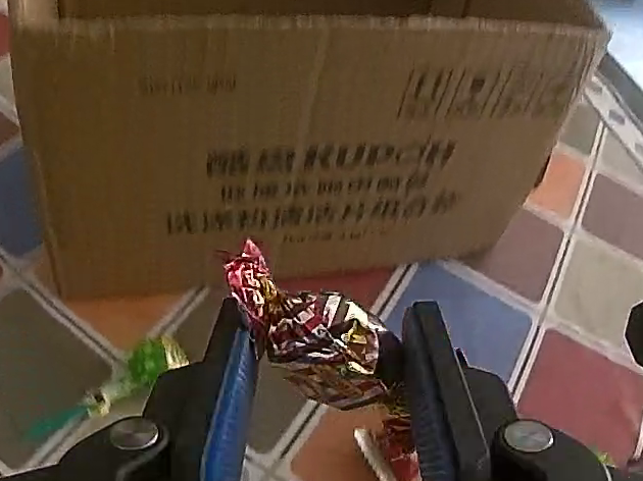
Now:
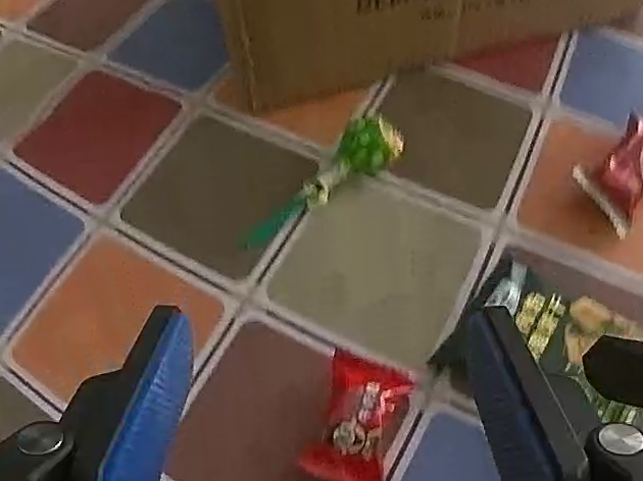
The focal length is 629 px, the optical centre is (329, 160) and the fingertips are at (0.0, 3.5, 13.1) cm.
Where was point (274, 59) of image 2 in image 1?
[80, 258]
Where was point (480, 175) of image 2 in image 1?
[262, 416]
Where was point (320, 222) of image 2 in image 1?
[98, 431]
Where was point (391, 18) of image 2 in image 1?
[203, 242]
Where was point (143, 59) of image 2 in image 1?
out of view
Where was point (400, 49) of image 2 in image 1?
[213, 268]
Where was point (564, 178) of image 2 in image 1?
[348, 435]
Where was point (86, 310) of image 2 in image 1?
out of view
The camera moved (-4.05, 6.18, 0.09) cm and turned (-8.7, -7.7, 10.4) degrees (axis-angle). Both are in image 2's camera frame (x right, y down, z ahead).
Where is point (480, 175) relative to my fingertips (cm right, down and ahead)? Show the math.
Same point in image 1: (262, 416)
Lens distortion: too large to triangulate
Depth ≈ 26.3 cm
Right of the camera = (x - centre x) * depth / focal length = (480 - 329) * 26.3 / 629 = 6.3 cm
Down from the camera = (y - centre y) * depth / focal length = (175 - 160) * 26.3 / 629 = 0.6 cm
From the fingertips = (right, down, depth) - fingertips = (6.3, 0.6, 26.3) - (0.0, 3.5, 13.1) = (6.3, -2.9, 13.2) cm
Between the fingers? no
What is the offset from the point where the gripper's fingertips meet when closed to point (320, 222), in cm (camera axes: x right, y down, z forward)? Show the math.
Same point in image 1: (98, 431)
Lens distortion: too large to triangulate
Depth ≈ 25.2 cm
Right of the camera = (x - centre x) * depth / focal length = (320 - 329) * 25.2 / 629 = -0.4 cm
Down from the camera = (y - centre y) * depth / focal length = (222 - 160) * 25.2 / 629 = 2.5 cm
From the fingertips = (right, down, depth) - fingertips = (-0.4, 2.5, 25.2) - (0.0, 3.5, 13.1) = (-0.4, -1.0, 12.1) cm
Between the fingers? no
